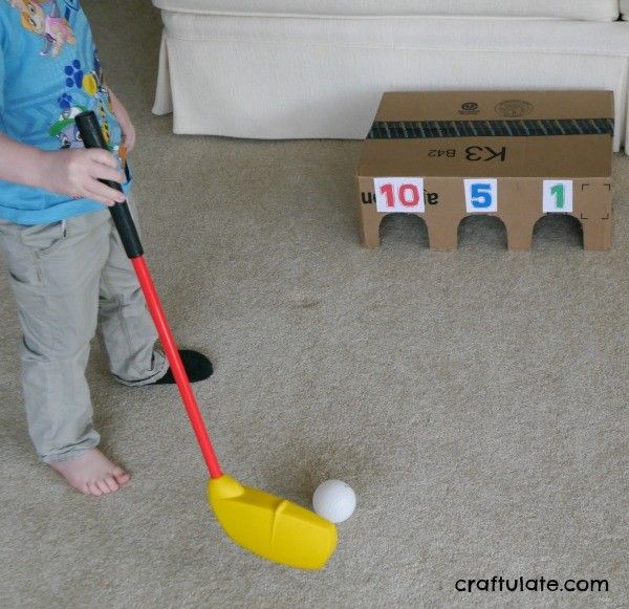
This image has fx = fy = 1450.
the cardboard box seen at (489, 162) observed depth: 237 cm.
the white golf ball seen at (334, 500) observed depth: 190 cm.
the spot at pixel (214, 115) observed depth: 281 cm.
